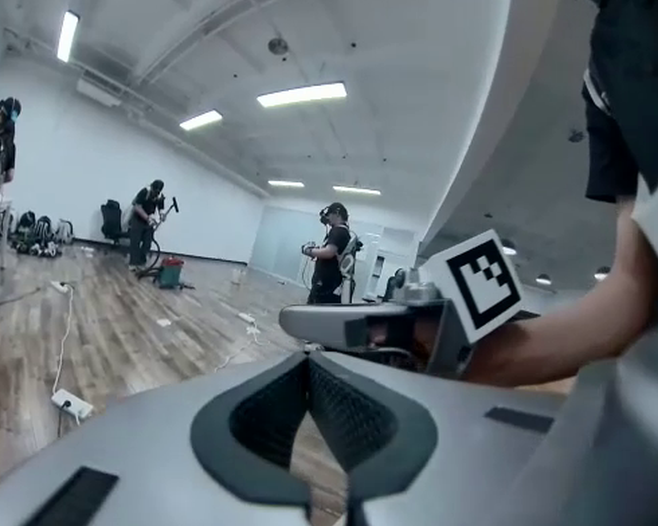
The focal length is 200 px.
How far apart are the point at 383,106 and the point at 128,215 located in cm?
566.9

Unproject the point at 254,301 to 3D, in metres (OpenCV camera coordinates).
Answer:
(-1.262, 0.670, 3.289)

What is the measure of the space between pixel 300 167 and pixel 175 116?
373.7cm

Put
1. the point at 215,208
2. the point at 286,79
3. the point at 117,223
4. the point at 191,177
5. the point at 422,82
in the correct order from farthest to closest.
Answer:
the point at 215,208, the point at 191,177, the point at 117,223, the point at 286,79, the point at 422,82

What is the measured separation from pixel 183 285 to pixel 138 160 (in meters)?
3.295

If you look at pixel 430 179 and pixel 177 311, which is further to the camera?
pixel 430 179

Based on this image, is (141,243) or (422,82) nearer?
(422,82)

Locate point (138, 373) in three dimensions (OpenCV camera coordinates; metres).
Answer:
(-1.188, 0.748, 0.885)

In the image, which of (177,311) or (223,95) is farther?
(223,95)

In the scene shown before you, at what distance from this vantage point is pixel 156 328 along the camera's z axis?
1.444 metres

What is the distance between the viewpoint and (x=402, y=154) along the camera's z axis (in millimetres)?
4214

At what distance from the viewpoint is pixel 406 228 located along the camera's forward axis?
225.05 inches

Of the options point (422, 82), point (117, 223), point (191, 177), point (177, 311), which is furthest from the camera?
point (191, 177)

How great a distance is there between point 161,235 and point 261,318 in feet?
12.588

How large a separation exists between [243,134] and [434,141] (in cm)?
446.0

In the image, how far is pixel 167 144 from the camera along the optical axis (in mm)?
3495

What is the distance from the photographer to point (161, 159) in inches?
137.66

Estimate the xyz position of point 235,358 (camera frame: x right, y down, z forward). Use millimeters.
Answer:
(-779, 840, 1542)

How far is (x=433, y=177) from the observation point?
186.15 inches

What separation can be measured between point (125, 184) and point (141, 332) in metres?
3.961

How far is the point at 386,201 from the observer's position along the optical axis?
19.185ft

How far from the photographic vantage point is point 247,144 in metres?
4.792

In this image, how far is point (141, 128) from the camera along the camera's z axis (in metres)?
2.797
